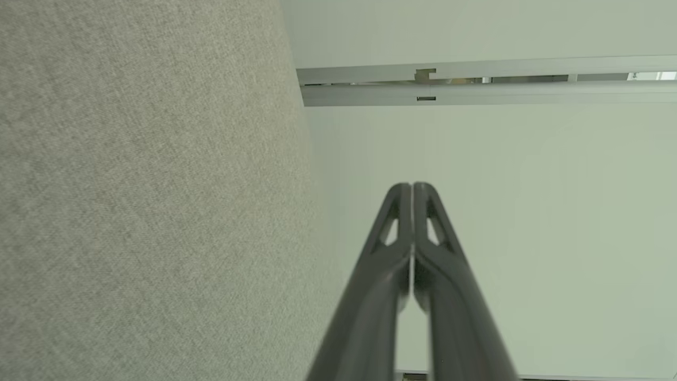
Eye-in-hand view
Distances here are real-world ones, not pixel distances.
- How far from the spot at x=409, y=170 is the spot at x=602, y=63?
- 40.4 cm
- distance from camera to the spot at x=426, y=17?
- 60.5 cm
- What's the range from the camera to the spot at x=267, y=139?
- 32.6 cm
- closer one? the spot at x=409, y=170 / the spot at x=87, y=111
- The spot at x=87, y=111
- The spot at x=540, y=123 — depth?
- 66.8 cm
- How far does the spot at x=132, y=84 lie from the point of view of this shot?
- 19.4 cm
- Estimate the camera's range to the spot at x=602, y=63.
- 57.9 cm
